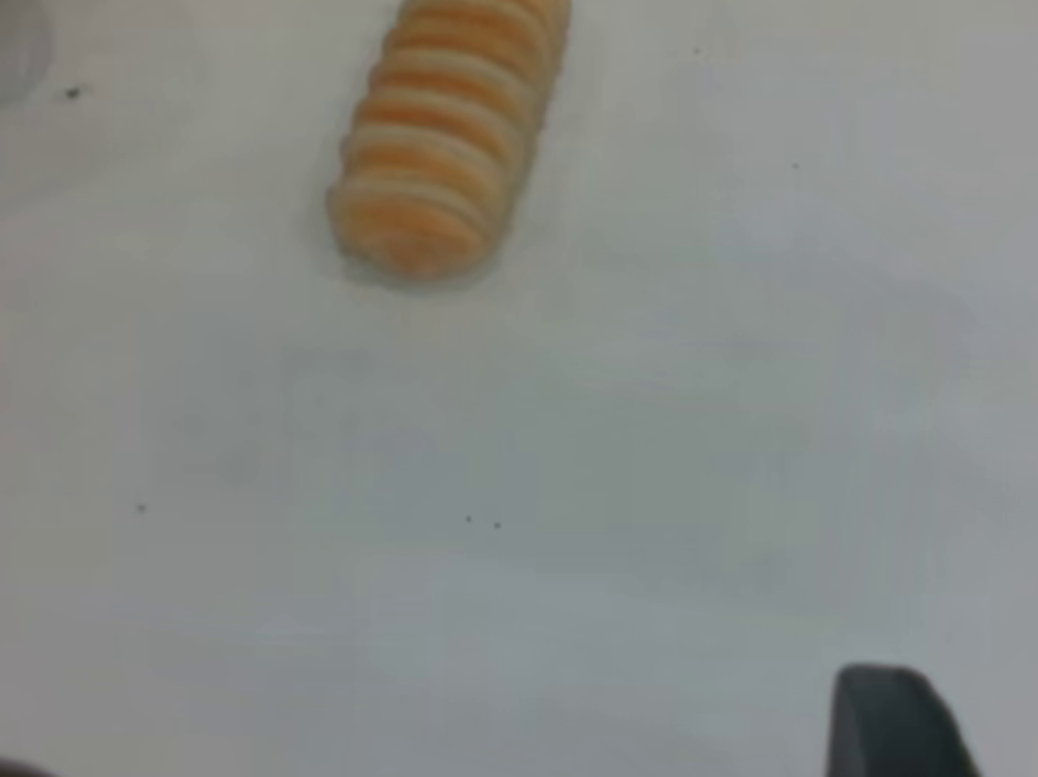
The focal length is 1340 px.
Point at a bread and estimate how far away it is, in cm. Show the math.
Location: (440, 142)
Endpoints: (370, 79), (535, 134)
Span in the image = √((535 − 370)² + (134 − 79)²) = 174 px
Real span ≈ 6.1 cm
Distance from the camera = focal length × real span / span in the image = 1340 × 6.1 / 174 = 47.0 cm
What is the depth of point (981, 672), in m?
0.44
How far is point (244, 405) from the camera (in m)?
0.45
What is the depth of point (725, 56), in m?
0.54
